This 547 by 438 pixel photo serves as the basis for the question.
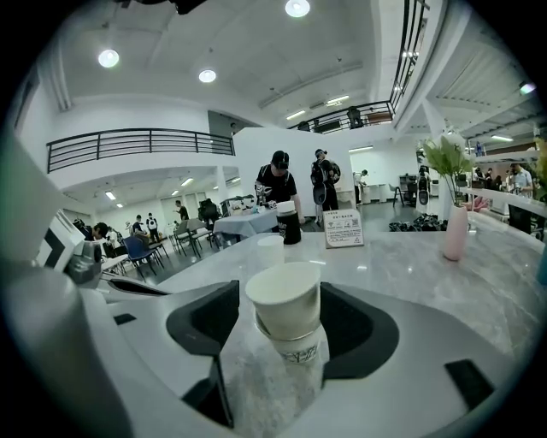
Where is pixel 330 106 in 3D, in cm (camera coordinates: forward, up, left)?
(428.8, 495.0, -231.9)

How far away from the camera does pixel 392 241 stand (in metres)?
0.325

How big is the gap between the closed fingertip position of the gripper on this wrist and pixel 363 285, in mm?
219

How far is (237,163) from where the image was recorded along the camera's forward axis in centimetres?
454.7

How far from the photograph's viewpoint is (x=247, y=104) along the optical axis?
4575 mm

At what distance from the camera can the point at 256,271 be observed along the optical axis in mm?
339

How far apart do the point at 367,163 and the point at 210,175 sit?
6011 millimetres

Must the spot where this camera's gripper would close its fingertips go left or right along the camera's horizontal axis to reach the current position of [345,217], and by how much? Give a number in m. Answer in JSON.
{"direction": "right", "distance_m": 0.223}

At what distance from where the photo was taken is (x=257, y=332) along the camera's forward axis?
161 mm

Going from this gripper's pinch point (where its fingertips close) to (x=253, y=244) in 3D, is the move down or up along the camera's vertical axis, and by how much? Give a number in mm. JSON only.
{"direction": "down", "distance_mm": 52}

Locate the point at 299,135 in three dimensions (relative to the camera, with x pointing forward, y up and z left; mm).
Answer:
(3193, 2366, -632)

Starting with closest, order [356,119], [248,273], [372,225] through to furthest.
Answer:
1. [248,273]
2. [372,225]
3. [356,119]

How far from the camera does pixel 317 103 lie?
4520 mm

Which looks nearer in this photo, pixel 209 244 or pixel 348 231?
pixel 348 231

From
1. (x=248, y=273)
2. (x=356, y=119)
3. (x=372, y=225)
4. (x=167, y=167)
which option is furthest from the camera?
(x=356, y=119)

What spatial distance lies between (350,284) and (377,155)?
18.135ft

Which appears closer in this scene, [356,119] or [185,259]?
[185,259]

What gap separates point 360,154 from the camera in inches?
158.13

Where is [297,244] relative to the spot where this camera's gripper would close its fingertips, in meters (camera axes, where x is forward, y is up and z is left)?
(0.368, -0.035, -0.082)

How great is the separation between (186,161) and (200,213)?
173.7cm

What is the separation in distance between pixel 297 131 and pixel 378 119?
306.8 centimetres

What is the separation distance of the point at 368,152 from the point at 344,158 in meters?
2.147

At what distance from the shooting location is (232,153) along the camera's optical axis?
4.512 metres

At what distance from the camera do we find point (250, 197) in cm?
416.9

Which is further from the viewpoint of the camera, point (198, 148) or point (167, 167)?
point (198, 148)

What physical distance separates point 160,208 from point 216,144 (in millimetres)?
3425

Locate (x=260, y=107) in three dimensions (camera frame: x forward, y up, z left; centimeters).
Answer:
(496.0, 537.8, 78.7)
